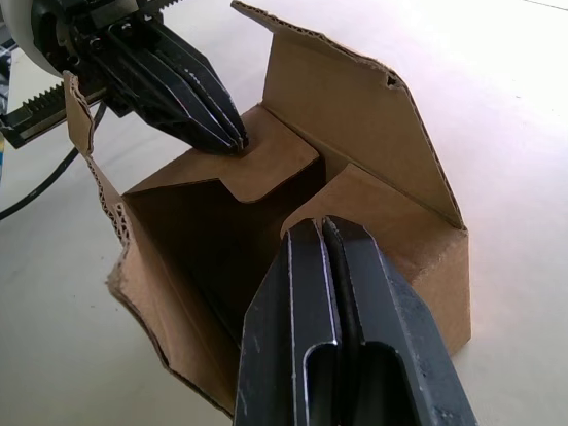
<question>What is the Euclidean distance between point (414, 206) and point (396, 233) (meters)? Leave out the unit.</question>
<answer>0.009</answer>
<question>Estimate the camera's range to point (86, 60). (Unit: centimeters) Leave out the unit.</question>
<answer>16.6</answer>
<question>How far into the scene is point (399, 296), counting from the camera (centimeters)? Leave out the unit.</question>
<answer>6.7</answer>
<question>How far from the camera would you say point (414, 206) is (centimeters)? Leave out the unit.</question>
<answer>10.6</answer>
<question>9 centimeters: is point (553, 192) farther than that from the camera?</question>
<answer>yes</answer>
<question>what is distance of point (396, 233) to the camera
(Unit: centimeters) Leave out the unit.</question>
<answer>10.4</answer>
